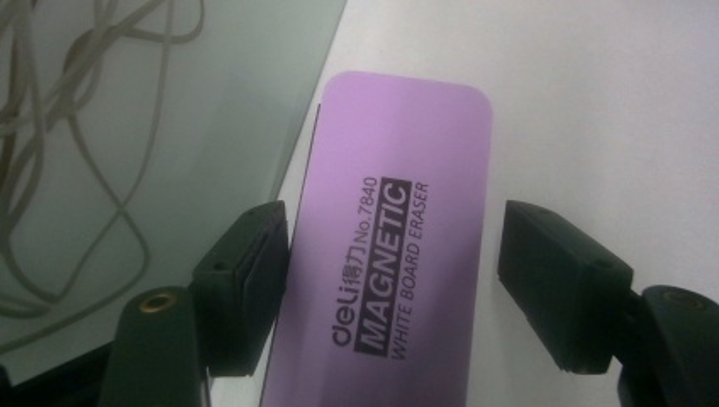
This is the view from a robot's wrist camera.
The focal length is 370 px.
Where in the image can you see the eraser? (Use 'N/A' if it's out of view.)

<390, 195>

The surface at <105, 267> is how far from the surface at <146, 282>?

1.1 cm

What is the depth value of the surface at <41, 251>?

7.0 cm

